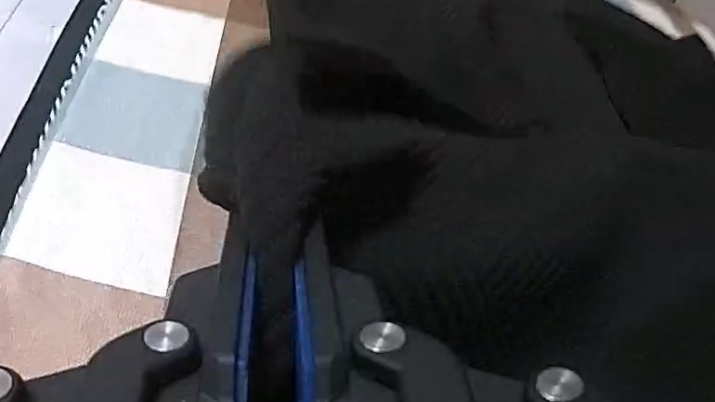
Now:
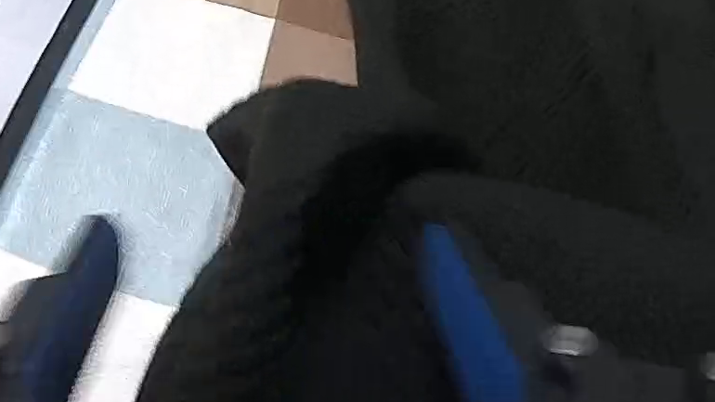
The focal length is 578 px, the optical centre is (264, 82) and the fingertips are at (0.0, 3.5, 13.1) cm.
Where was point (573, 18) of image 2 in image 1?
[435, 6]
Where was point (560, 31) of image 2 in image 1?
[423, 14]
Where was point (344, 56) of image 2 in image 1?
[264, 36]
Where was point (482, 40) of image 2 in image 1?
[362, 21]
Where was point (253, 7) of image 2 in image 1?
[211, 13]
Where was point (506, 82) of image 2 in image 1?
[378, 43]
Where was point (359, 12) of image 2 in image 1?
[278, 9]
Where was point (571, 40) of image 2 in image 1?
[431, 18]
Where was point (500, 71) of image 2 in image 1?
[374, 38]
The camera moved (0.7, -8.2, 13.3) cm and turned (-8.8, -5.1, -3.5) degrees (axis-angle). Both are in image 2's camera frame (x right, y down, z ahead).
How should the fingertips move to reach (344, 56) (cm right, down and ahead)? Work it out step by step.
Same point in image 1: (264, 36)
Lens distortion: small
With the camera's turn undone = (264, 36) rotated by (8.8, 5.1, 3.5) degrees = (322, -54)
Disparity in y = -54 - 56 = -110 px
Pixels from centre = -54 - 82 = -136 px
Depth = (focal length * move down - pixels from centre * move ahead) / disparity = (578 * (-8.2) - (-136) * 13.3) / (-110) = (-4739.6 - (-1808.8)) / (-110) = -2930.8 / (-110) = 26.6 cm
Right of the camera = (x - centre x) * depth / focal length = (344 - 264) * 26.6 / 578 = 3.7 cm
Down from the camera = (y - centre y) * depth / focal length = (56 - 82) * 26.6 / 578 = -1.2 cm
Offset = (right, down, depth) - fingertips = (3.7, -1.2, 26.6) - (0.0, 3.5, 13.1) = (3.7, -4.7, 13.5) cm
Would closing now pinch that exact spot? no
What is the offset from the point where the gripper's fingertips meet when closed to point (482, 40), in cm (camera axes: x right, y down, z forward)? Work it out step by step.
Same point in image 1: (362, 21)
Lens distortion: small
With the camera's turn undone = (362, 21) rotated by (8.8, 5.1, 3.5) degrees = (426, -65)
Disparity in y = -65 - 40 = -105 px
Pixels from centre = -65 - 82 = -147 px
Depth = (focal length * move down - pixels from centre * move ahead) / disparity = (578 * (-8.2) - (-147) * 13.3) / (-105) = (-4739.6 - (-1955.1)) / (-105) = -2784.5 / (-105) = 26.5 cm
Right of the camera: about 10.5 cm
Down from the camera: about -2.0 cm
Offset = (right, down, depth) - fingertips = (10.5, -2.0, 26.5) - (0.0, 3.5, 13.1) = (10.5, -5.5, 13.4) cm
Would closing now pinch that exact spot? no
